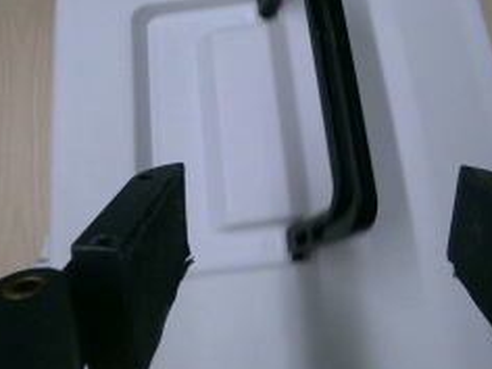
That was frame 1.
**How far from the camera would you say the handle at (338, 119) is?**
Depth: 4.8 inches.

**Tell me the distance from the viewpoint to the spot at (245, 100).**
I'd say 6.8 inches.

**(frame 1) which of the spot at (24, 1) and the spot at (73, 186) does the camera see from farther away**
The farther one is the spot at (24, 1).

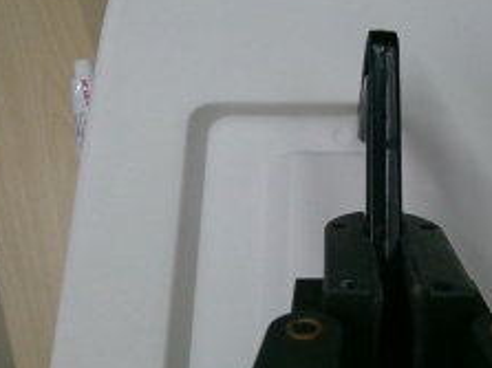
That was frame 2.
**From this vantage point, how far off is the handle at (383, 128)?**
3.9 inches or so.

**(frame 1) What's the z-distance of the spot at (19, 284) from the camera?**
The camera is 2.7 inches from the spot at (19, 284).

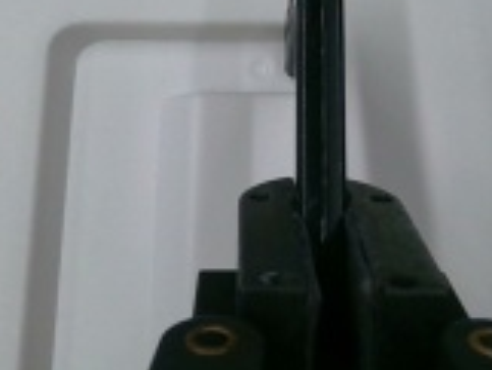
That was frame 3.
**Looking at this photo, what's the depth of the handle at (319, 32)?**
The camera is 4.2 inches from the handle at (319, 32).

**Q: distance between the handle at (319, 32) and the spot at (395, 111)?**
Close to 2.9 inches.

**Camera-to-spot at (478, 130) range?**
The depth is 6.8 inches.

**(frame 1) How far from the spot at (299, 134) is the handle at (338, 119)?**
Around 1.7 inches, point to point.

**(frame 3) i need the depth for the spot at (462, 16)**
Its depth is about 7.1 inches.

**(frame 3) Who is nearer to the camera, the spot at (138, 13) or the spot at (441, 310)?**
The nearer one is the spot at (441, 310).

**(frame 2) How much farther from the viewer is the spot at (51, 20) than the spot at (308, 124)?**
Close to 9.4 inches.

